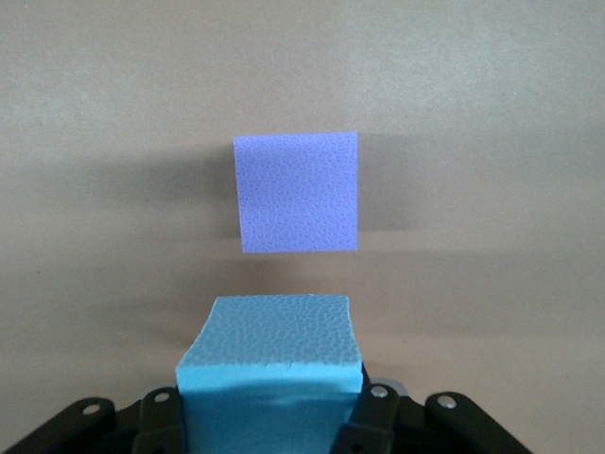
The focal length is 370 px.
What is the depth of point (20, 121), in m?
0.243
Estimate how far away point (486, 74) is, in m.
0.221
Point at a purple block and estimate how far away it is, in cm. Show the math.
Pixel: (297, 179)
Edge pixels: (239, 195), (357, 190)
Size in the image = √((357 − 239)² + (195 − 190)²) = 118 px
Actual size ≈ 6.0 cm
Distance from the camera = focal length × actual size / size in the image = 370 × 6.0 / 118 = 18.8 cm
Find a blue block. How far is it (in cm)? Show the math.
Pixel: (269, 377)
Edge pixels: (177, 374), (362, 374)
Size in the image = 362 − 177 = 185 px
Actual size ≈ 6.0 cm
Distance from the camera = focal length × actual size / size in the image = 370 × 6.0 / 185 = 12.0 cm
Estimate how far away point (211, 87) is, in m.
0.231
